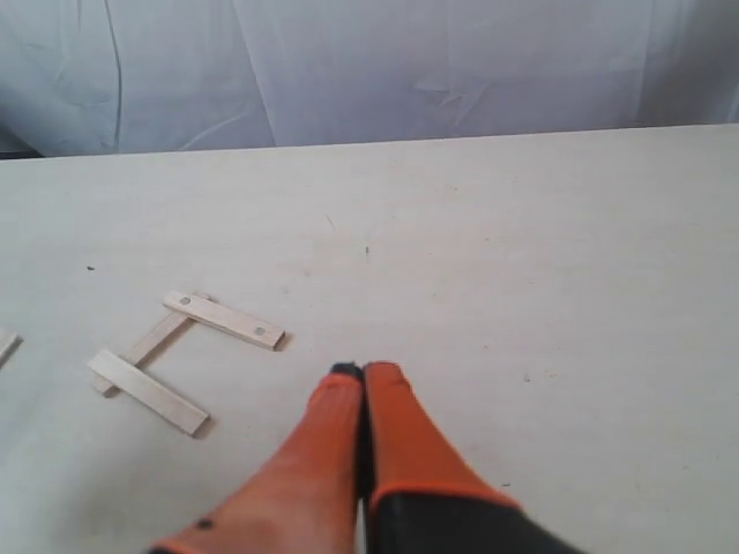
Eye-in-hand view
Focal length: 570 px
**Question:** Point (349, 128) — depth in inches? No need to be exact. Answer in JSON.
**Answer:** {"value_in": 31}

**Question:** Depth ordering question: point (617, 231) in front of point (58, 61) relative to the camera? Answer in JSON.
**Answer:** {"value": true}

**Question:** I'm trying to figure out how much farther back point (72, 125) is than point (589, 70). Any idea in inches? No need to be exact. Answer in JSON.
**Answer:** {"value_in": 6}

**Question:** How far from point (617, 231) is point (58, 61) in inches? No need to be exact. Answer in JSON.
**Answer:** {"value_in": 28}

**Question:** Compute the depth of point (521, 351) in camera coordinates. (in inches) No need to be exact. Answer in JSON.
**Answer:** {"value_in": 17}

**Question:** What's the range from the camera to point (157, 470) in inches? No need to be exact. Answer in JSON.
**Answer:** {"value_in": 15}

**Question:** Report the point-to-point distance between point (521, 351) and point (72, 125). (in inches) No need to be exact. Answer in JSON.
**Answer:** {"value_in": 29}

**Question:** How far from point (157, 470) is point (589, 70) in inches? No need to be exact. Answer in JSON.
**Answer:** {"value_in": 24}

